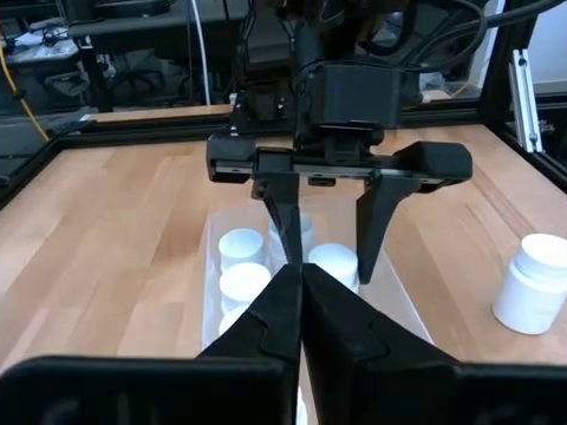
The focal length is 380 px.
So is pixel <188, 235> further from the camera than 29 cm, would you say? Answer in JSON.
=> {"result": true}
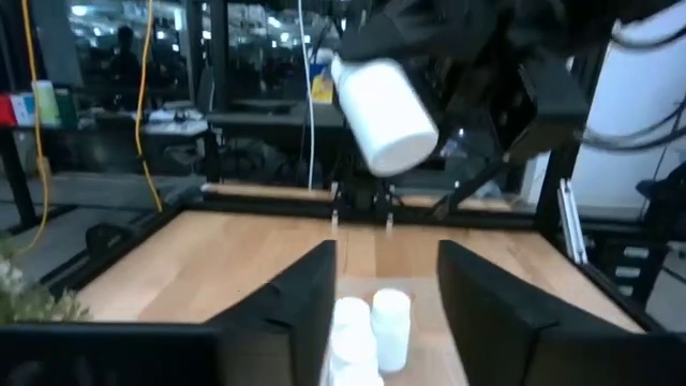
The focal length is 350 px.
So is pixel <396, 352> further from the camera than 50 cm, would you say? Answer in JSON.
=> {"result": false}
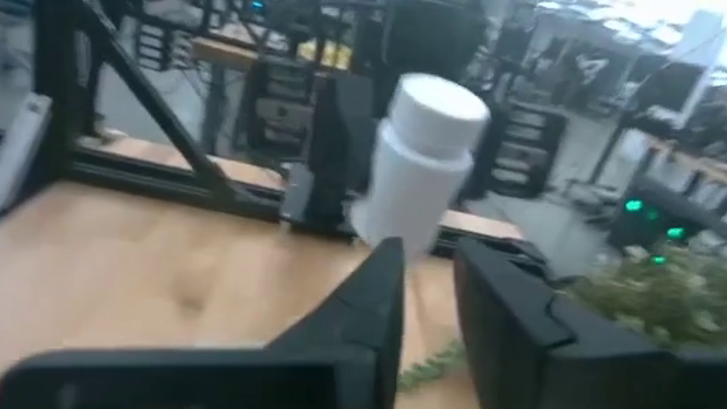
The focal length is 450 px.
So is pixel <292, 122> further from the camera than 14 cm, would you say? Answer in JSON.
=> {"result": true}
